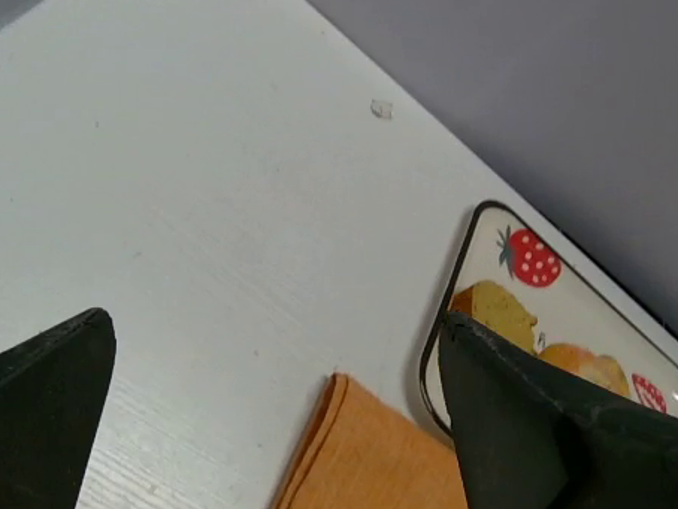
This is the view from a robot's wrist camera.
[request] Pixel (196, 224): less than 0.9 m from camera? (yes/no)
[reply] Yes
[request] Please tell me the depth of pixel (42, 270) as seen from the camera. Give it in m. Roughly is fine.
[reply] 0.34 m
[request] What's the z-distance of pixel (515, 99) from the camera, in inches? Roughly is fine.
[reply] 24 in
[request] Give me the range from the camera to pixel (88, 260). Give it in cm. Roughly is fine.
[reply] 36 cm
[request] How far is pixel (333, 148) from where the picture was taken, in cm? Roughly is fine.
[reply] 52 cm
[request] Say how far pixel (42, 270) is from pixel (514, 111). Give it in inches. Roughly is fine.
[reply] 19 in
